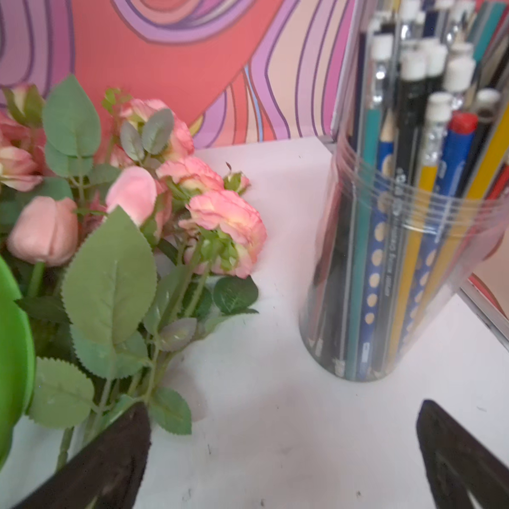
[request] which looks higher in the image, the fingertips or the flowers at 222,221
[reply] the flowers at 222,221
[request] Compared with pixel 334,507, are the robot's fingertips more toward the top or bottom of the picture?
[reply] top
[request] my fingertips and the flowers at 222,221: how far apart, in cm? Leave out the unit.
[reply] 15.7
